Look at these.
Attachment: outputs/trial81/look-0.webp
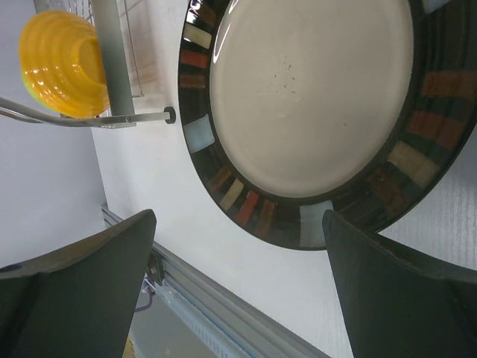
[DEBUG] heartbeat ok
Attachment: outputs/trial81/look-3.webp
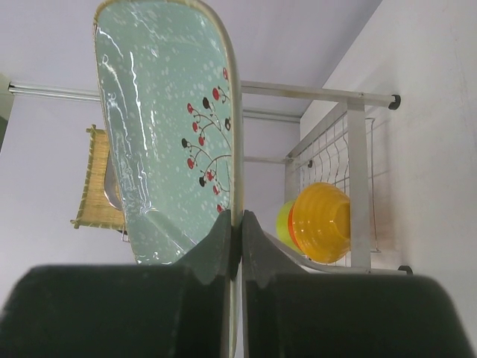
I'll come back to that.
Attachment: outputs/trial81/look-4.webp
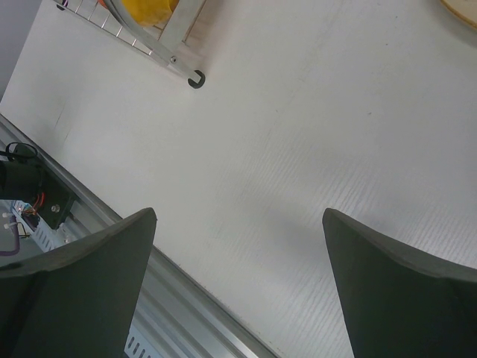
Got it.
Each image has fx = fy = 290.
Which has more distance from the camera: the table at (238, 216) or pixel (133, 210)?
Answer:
Pixel (133, 210).
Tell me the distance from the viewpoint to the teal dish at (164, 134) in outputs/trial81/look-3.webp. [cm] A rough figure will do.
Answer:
19 centimetres from the camera.
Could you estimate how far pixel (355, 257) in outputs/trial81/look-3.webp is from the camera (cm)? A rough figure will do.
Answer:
Somewhere near 40 centimetres.
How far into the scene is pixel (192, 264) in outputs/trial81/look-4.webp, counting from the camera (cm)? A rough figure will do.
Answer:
Somewhere near 36 centimetres.
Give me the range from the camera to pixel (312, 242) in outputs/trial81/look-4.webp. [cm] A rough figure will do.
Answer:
I'd estimate 30 centimetres.
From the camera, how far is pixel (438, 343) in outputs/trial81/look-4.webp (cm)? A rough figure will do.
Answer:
Close to 7 centimetres.
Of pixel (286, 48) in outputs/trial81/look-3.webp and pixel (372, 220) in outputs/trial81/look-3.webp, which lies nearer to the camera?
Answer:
Should be pixel (372, 220) in outputs/trial81/look-3.webp.
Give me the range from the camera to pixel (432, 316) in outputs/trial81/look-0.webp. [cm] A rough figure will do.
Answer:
It's roughly 6 centimetres from the lens.
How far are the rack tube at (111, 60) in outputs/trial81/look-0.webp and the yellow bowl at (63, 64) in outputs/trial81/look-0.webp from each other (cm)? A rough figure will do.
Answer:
Just about 5 centimetres.
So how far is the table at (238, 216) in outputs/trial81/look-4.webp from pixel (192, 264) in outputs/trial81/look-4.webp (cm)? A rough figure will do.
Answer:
Roughly 9 centimetres in a straight line.
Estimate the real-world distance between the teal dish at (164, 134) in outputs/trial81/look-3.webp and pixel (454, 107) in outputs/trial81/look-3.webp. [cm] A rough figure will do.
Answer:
I get 35 centimetres.
